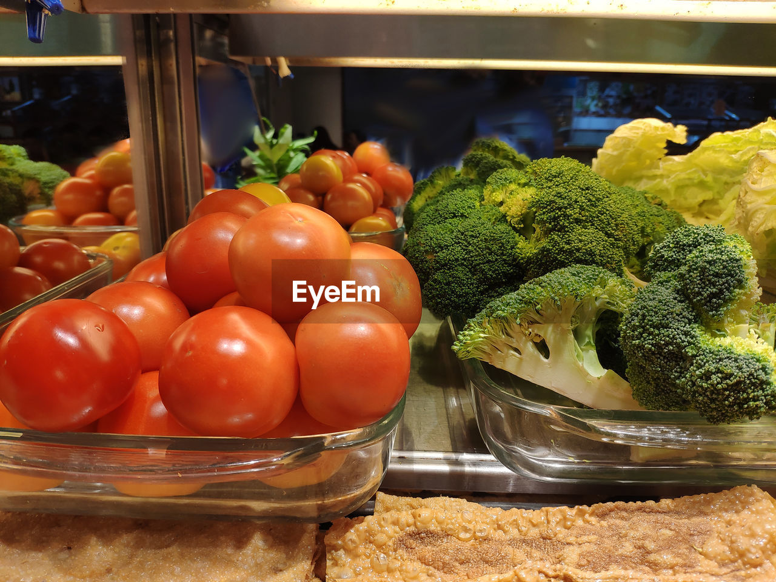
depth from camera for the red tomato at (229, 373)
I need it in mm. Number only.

312

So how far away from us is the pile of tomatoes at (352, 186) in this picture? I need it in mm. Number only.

696

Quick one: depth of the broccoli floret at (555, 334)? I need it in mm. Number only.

409

